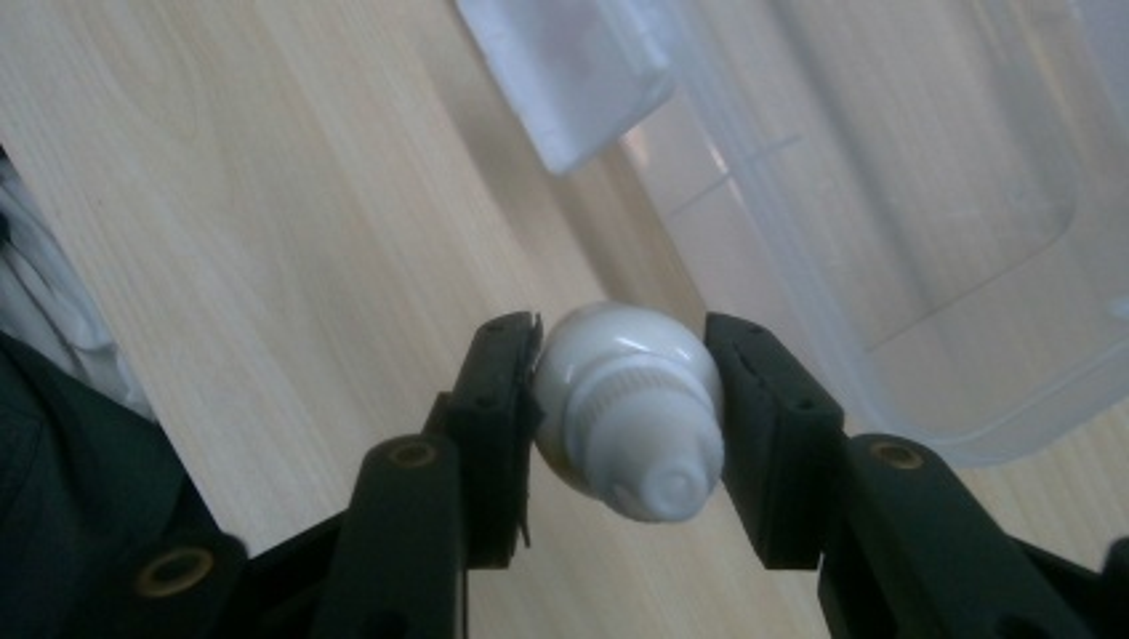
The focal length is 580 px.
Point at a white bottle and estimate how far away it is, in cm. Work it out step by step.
Pixel: (624, 379)
Endpoints: (544, 412), (720, 412)
Apparent size = 720 - 544 = 176 px
True size ≈ 2.6 cm
Depth = focal length * true size / apparent size = 580 * 2.6 / 176 = 8.6 cm
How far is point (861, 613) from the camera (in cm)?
6.5
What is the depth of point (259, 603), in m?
0.059
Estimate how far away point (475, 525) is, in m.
0.076
